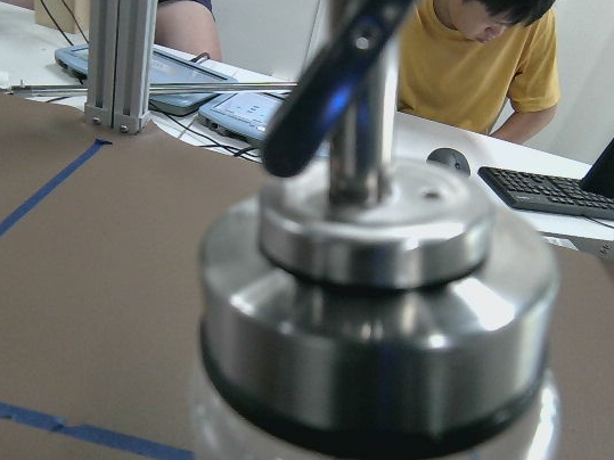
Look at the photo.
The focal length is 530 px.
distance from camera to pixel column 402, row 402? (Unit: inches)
7.4 inches

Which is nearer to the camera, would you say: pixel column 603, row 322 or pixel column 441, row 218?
Pixel column 441, row 218

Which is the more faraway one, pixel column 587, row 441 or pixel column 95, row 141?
Pixel column 95, row 141

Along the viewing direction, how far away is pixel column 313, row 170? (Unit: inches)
9.6 inches

